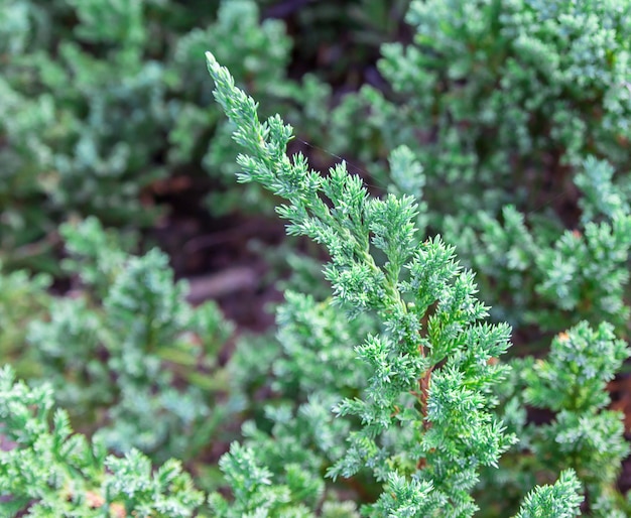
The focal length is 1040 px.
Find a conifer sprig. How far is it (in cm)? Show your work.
Location: (412, 314)
Edge pixels: (207, 52), (473, 508)
Apparent size = √((473 − 207)² + (508 − 52)²) = 528 px
True size ≈ 18.0 cm
Depth = focal length × true size / apparent size = 1040 × 18.0 / 528 = 35.5 cm
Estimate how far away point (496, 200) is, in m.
0.476
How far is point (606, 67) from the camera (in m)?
0.416
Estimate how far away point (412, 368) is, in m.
0.356
